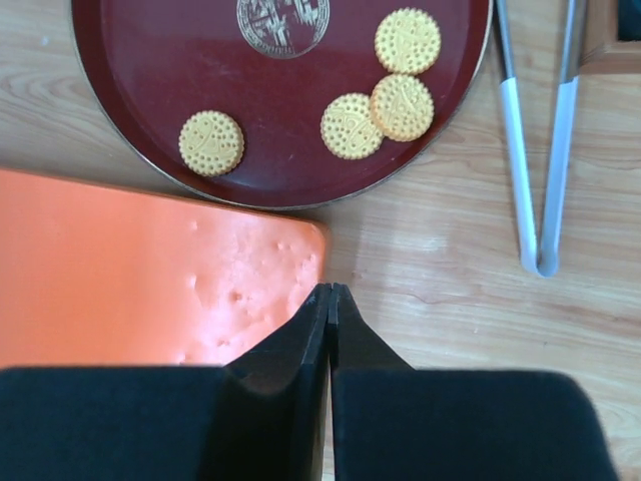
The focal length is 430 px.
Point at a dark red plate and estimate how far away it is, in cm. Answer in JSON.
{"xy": [254, 59], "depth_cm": 32.9}
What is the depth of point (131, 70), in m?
0.330
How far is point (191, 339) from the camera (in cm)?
27.3
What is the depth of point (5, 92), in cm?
33.7
